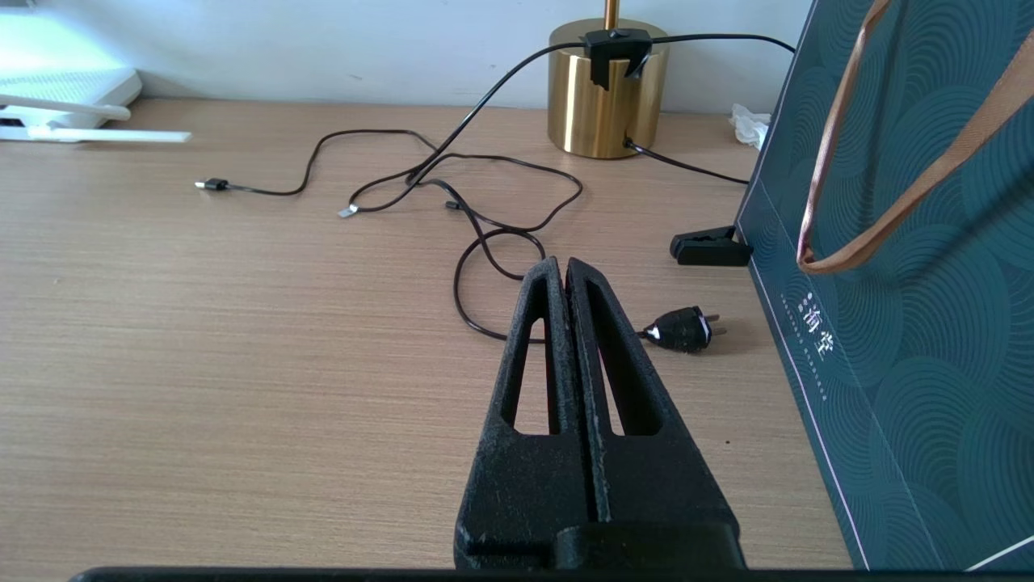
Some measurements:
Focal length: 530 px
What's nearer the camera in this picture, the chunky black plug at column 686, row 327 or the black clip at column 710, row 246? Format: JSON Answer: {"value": "chunky black plug"}
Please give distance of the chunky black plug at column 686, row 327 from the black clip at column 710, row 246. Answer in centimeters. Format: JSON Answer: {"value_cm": 10.0}
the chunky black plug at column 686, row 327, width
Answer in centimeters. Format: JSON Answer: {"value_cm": 3.3}
